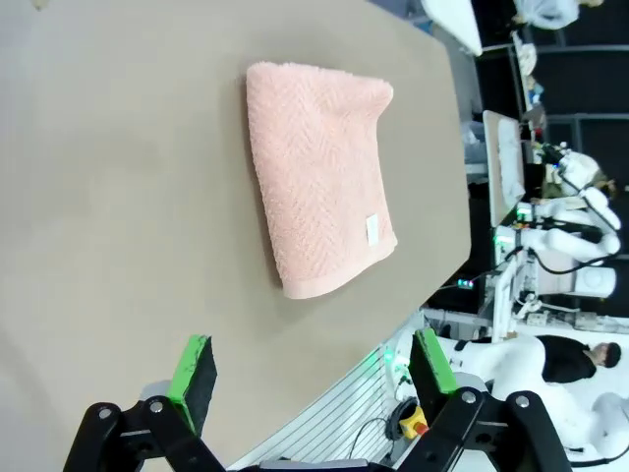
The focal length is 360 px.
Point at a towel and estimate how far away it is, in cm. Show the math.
Position in the image: (319, 188)
Endpoints: (318, 68), (325, 293)
Size in pixels = sqrt((325 - 318)**2 + (293 - 68)**2) = 225 px
Actual size ~ 24.3 cm
Distance from the camera = focal length * actual size / size in pixels = 360 * 24.3 / 225 = 38.9 cm
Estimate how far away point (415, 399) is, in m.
1.014
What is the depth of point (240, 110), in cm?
34.9
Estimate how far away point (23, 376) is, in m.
0.197
